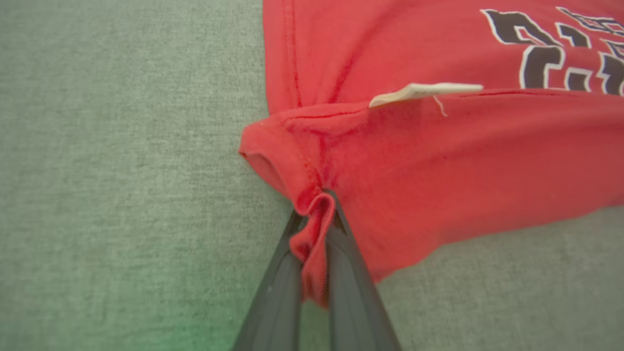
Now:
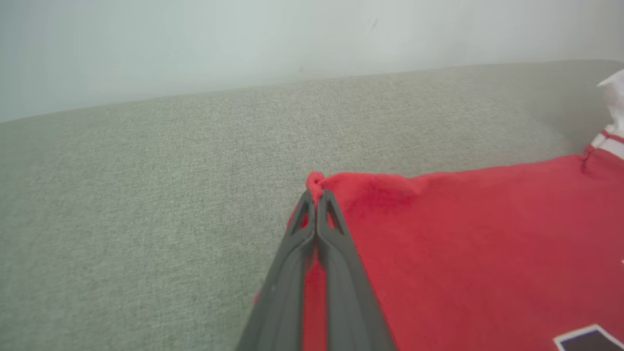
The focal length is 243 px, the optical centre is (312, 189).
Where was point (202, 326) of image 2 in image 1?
[194, 13]
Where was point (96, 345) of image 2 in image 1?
[94, 15]
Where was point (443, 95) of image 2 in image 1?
out of view
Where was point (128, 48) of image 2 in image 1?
out of view
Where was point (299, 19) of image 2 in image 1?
out of view
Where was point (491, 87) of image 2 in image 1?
out of view
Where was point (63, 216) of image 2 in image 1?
out of view
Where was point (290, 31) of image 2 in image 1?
out of view
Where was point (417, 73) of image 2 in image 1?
out of view
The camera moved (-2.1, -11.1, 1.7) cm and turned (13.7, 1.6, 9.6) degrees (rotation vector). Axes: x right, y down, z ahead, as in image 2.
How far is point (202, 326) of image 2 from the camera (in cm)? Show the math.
In image 1: (194, 13)
Lens distortion: small
With the camera's turn undone = (194, 13) rotated by (-13.7, -1.6, -9.6) degrees = (180, 107)
Shift in y = 107 - 326 = -219 px
Pixels from centre = 107 - 189 = -82 px
Depth = (focal length * move down - pixels from centre * move ahead) / shift = (243 * (-11.1) - (-82) * 1.7) / (-219) = (-2697.3 - (-139.4)) / (-219) = -2557.9 / (-219) = 11.7 cm
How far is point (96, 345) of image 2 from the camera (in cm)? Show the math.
In image 1: (94, 15)
Lens distortion: too large to triangulate
Depth ~ 10.6 cm
